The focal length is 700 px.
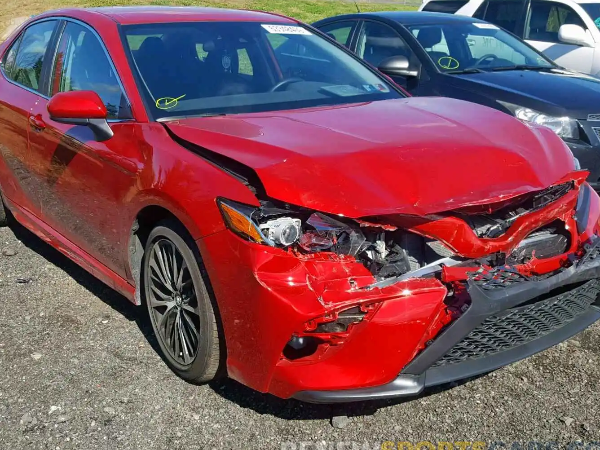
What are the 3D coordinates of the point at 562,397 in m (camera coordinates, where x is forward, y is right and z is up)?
(3.30, 1.22, -0.80)

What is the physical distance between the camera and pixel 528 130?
3.49 m

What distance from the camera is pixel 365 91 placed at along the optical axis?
4.19m

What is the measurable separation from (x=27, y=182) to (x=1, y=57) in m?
1.28

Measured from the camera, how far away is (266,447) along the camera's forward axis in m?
2.93

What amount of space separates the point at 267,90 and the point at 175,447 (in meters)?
1.97

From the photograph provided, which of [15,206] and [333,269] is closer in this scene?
[333,269]

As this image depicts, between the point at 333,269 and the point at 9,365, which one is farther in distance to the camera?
the point at 9,365

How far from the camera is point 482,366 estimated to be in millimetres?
2872

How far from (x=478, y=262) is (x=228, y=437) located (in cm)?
128

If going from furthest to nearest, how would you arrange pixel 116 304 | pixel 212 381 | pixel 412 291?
pixel 116 304, pixel 212 381, pixel 412 291

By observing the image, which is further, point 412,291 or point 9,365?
point 9,365

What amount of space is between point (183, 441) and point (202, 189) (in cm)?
107

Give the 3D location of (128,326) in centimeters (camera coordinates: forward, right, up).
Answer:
(399, -97, -58)

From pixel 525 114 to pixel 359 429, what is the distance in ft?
12.3

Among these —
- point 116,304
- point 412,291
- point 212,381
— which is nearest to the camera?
point 412,291

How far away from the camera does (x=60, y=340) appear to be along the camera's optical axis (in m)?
3.84

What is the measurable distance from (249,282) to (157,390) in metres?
0.99

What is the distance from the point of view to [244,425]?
3.08 m

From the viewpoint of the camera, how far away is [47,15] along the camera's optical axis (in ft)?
15.6

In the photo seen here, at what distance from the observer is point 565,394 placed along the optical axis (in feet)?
10.9

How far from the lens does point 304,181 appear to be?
2.77m

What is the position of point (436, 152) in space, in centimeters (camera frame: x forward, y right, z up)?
(304, 59, 31)
